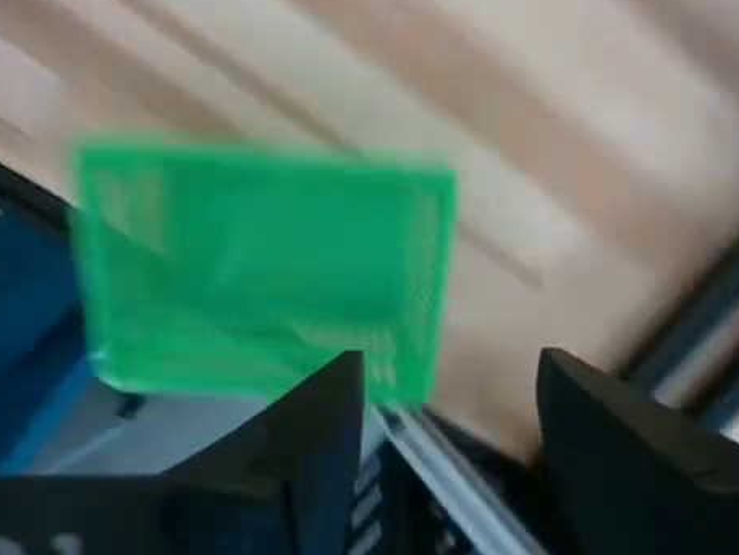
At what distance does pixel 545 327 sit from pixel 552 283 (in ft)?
0.092

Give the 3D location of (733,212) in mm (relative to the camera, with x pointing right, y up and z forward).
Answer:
(206, 37, 283)

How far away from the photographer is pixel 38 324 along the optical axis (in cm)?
29.8

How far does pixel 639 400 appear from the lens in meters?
0.078

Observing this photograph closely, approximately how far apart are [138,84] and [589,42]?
22.4 centimetres

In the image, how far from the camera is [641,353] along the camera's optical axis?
309 millimetres

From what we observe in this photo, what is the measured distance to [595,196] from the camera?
281 millimetres

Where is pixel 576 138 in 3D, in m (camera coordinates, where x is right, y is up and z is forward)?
(0.109, 0.073, 0.270)

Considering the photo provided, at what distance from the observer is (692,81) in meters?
0.260

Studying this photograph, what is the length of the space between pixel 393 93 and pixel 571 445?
0.707ft

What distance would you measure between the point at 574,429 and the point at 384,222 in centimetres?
20.1

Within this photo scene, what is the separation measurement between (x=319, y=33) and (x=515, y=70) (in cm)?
9.8

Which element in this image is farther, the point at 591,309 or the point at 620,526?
the point at 591,309

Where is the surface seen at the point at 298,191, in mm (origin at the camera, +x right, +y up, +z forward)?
(-36, 44, 271)

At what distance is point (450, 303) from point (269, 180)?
12.2 centimetres

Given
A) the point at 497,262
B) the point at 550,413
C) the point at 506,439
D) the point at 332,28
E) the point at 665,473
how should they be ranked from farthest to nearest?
the point at 506,439
the point at 497,262
the point at 332,28
the point at 550,413
the point at 665,473

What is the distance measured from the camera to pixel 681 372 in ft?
1.008

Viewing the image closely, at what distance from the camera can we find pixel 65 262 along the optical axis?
287mm

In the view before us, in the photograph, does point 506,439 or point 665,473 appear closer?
point 665,473

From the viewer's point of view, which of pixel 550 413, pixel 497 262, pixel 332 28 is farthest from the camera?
pixel 497 262

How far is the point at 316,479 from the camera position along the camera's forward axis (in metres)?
0.068

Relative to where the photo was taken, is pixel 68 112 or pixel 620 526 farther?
pixel 68 112

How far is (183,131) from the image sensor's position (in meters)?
0.271
